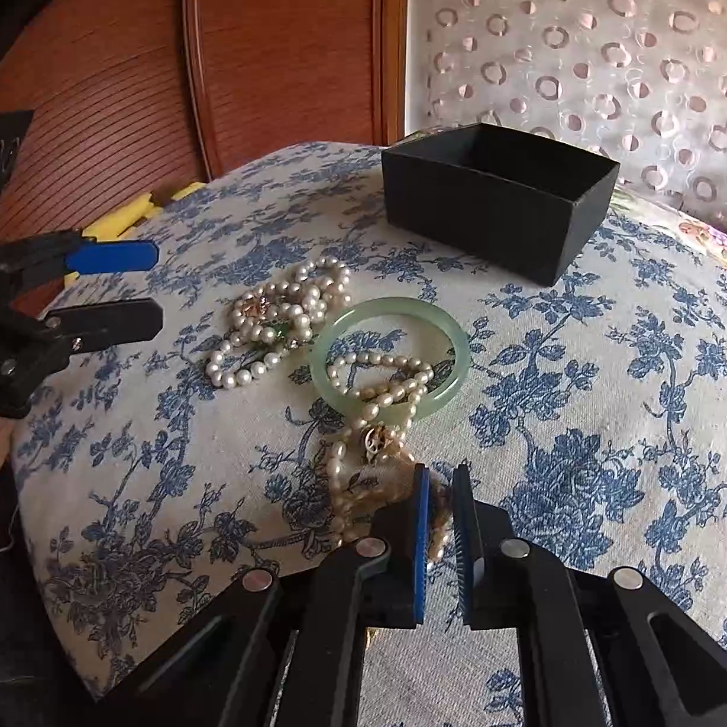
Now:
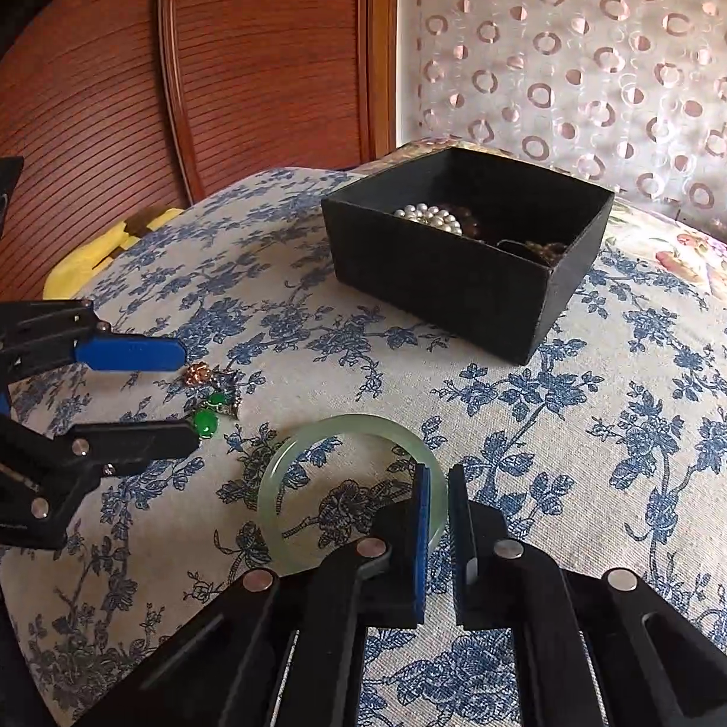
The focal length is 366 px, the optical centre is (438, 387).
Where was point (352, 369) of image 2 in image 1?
[410, 284]
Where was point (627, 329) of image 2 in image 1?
[632, 271]
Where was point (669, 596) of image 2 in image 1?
[688, 466]
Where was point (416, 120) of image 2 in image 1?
[425, 110]
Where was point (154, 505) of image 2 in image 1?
[220, 395]
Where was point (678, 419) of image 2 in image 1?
[679, 336]
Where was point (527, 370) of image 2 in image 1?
[554, 291]
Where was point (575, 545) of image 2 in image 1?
[606, 413]
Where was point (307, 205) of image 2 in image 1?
[347, 170]
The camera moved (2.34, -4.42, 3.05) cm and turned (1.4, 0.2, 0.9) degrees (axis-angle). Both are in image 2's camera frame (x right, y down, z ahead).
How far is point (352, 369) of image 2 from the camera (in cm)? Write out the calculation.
Same point in image 1: (410, 284)
Lens distortion: small
Without the rotation = (410, 284) rotated by (-1.4, -0.2, -0.9) degrees = (407, 294)
Shift in y = 294 - 369 = -75 px
Pixels from centre = 294 - 387 = -93 px
Depth = (focal length · move down - pixels from centre · move ahead) / shift = (366 · (-4.42) - (-93) · 3.05) / (-75) = (-1617.72 - (-283.65)) / (-75) = -1334.07 / (-75) = 17.8 cm
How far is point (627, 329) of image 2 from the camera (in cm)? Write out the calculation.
Same point in image 1: (632, 271)
Lens distortion: too large to triangulate
Depth ≈ 19.2 cm
